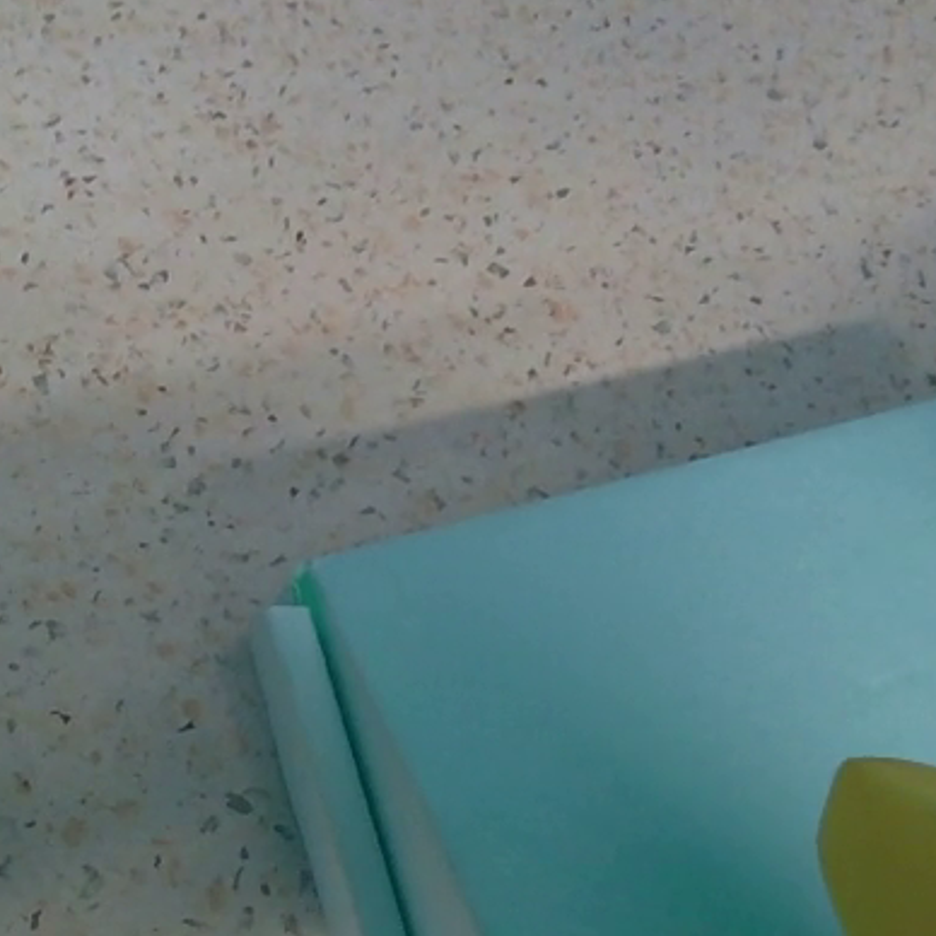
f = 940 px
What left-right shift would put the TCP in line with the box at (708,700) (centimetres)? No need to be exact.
5 centimetres right
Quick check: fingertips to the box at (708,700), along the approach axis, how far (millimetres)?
34 millimetres
